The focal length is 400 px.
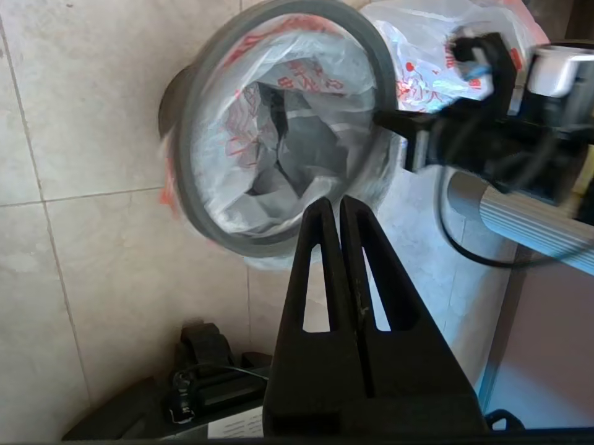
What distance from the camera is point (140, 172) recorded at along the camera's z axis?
622 millimetres

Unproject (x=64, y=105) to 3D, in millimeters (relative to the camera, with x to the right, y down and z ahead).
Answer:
(-319, -160, 552)

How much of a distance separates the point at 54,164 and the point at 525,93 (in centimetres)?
58.1

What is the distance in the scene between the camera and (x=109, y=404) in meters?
0.70

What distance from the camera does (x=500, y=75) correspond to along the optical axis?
0.31m

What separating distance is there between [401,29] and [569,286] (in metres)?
0.85

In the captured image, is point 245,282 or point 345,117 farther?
point 245,282

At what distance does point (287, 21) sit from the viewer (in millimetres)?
339

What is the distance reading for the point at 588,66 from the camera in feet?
0.83

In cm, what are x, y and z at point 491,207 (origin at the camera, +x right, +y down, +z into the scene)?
(42.2, -3.2, 86.7)

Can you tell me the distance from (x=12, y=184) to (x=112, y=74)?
0.673 feet

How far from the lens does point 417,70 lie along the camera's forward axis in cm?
63.4

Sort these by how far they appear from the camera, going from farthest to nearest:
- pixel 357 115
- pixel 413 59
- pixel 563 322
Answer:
pixel 563 322 > pixel 413 59 > pixel 357 115

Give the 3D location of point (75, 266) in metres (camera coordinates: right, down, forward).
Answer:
(-0.346, 0.069, 0.627)

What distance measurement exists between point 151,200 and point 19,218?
0.18 meters

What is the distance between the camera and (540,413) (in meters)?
1.19

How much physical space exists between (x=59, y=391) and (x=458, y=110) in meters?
0.75

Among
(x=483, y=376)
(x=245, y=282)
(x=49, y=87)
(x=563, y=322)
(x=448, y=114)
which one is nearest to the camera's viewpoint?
(x=448, y=114)

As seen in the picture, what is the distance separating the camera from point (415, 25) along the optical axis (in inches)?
25.24

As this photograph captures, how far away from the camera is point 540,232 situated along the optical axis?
0.78 meters

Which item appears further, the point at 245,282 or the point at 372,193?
the point at 245,282

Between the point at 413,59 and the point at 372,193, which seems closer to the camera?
the point at 372,193

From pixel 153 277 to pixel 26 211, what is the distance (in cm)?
21.2
